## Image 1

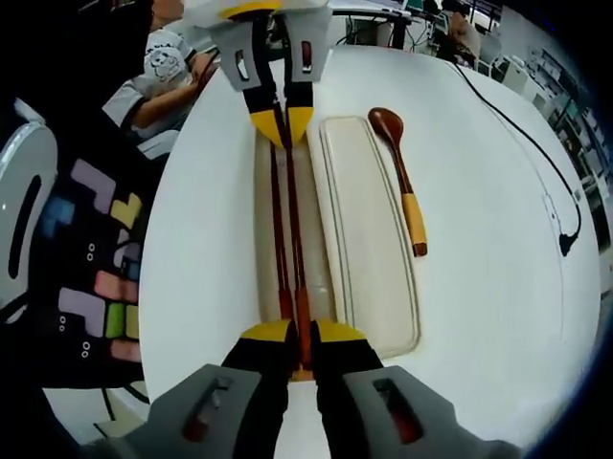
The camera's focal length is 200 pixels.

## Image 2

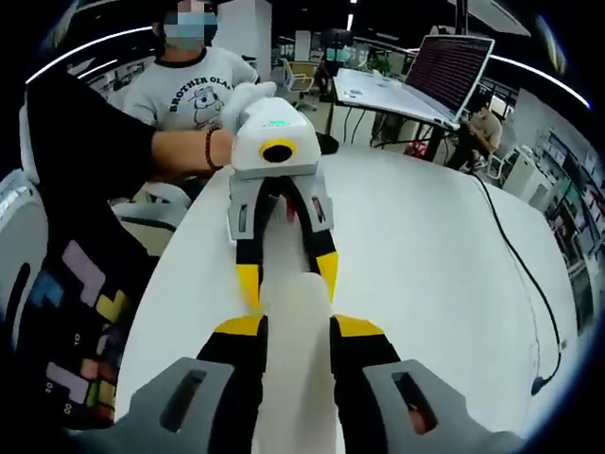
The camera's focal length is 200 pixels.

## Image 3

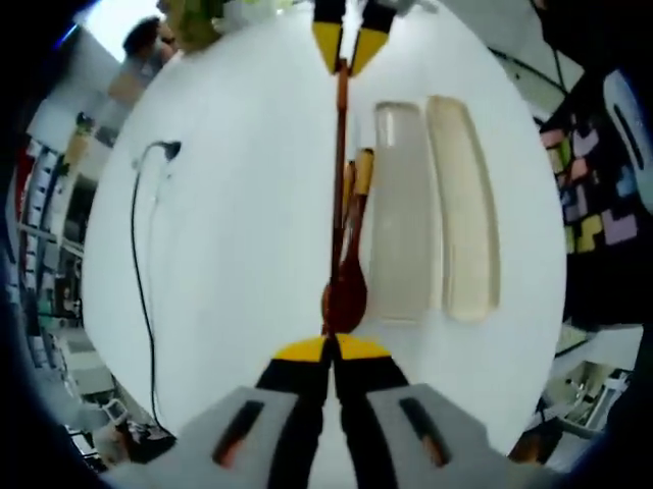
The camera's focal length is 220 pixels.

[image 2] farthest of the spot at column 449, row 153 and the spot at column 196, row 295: the spot at column 449, row 153
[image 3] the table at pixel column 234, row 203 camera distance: 0.228 metres
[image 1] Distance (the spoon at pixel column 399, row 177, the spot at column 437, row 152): 0.071 metres
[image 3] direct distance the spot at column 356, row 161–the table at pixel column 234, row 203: 0.145 metres
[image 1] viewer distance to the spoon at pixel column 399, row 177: 0.170 metres
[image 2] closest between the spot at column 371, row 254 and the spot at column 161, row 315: the spot at column 161, row 315
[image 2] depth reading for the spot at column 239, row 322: 0.092 metres
